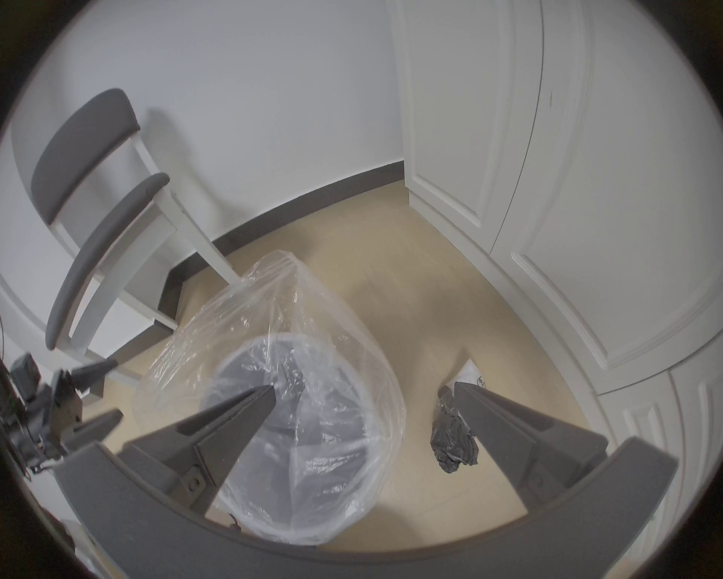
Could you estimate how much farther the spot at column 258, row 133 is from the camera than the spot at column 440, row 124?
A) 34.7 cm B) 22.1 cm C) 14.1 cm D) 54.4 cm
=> C
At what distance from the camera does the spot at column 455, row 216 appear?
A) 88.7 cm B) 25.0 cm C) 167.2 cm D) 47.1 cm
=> D
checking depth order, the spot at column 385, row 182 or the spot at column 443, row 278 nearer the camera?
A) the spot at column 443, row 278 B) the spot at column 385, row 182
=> A
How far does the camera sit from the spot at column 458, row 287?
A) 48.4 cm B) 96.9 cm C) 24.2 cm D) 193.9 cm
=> A
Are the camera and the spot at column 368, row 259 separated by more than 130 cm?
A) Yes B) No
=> B
